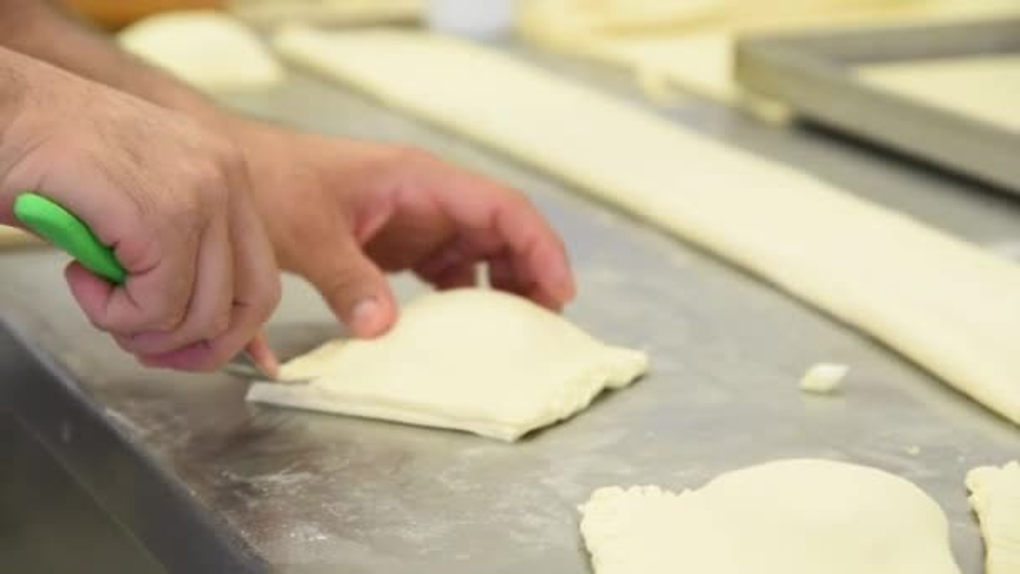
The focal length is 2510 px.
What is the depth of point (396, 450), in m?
0.948
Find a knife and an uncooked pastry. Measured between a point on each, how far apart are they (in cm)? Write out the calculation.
Knife: at (94, 252), depth ≈ 84.8 cm
Uncooked pastry: at (460, 366), depth ≈ 97.7 cm
Gap in the image plane ≈ 12.8 cm
Depth gap = 97.7 - 84.8 = 12.9 cm
Total distance = √(gap in the image plane² + depth gap²) = √(12.8² + 12.9²) = 18.2 cm
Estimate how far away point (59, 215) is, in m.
0.833
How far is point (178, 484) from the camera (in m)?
0.916
